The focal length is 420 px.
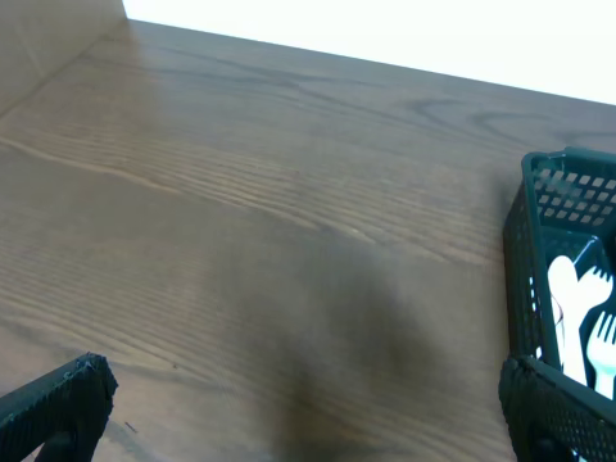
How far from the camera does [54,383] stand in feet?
0.249

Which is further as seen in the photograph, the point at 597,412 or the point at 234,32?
the point at 234,32

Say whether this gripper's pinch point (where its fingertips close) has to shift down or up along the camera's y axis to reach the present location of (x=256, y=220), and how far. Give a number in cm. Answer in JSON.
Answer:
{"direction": "up", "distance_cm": 4.5}

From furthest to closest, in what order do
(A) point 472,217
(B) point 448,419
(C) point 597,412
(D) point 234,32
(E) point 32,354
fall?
(D) point 234,32 → (A) point 472,217 → (E) point 32,354 → (B) point 448,419 → (C) point 597,412

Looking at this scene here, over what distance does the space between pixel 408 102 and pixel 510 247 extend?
10.58 inches

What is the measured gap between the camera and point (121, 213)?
44.2cm

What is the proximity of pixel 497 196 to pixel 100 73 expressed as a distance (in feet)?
1.878

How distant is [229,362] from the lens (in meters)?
0.345

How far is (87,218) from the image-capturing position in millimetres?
437

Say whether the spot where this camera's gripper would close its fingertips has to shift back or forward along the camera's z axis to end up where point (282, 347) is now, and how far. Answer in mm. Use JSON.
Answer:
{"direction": "forward", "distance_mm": 260}

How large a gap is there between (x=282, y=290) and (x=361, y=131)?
0.835ft

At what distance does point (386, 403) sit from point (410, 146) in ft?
1.035

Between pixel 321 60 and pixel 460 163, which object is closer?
pixel 460 163

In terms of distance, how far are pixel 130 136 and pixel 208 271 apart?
23.6cm

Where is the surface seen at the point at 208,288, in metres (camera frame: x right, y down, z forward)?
(-0.093, 0.053, 0.388)

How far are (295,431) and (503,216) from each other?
0.312 m

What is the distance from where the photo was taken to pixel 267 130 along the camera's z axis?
0.535 m

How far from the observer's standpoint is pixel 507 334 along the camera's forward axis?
0.368 metres

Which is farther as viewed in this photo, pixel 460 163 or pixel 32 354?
pixel 460 163

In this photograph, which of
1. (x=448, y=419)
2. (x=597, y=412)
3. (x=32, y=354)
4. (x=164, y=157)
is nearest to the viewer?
(x=597, y=412)

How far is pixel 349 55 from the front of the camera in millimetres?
653

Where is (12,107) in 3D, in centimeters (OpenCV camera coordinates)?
(-40.0, -16.8, 55.3)

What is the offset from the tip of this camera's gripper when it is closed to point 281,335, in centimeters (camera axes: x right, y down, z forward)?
(-2.1, 5.7, 26.6)

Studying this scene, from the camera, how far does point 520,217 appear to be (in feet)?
1.281

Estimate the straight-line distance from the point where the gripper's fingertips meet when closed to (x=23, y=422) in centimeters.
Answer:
5.3

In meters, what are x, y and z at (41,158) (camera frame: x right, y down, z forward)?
(-0.320, -0.087, 0.493)

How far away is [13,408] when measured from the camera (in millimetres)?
66
